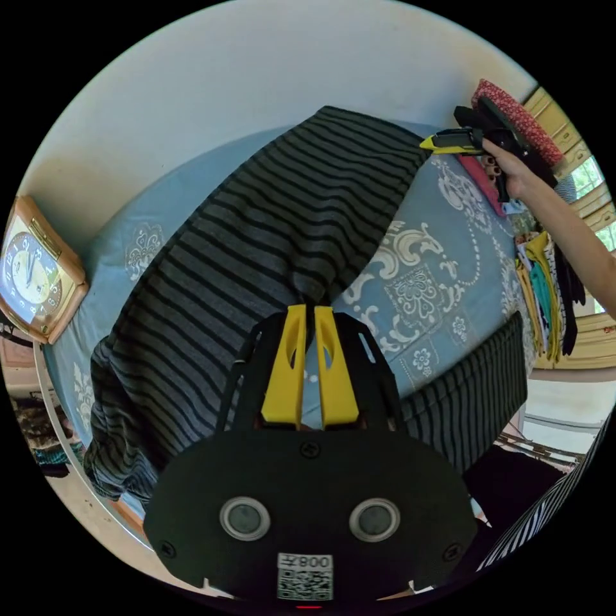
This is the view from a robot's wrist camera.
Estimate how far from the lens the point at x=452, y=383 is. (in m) 0.256 meters
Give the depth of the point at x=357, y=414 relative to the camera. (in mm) 63 millimeters
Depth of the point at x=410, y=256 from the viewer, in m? 0.277 meters
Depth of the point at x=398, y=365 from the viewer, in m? 0.261 meters
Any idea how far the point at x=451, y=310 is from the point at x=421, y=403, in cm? 17.8 centimeters
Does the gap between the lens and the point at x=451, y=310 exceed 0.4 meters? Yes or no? no
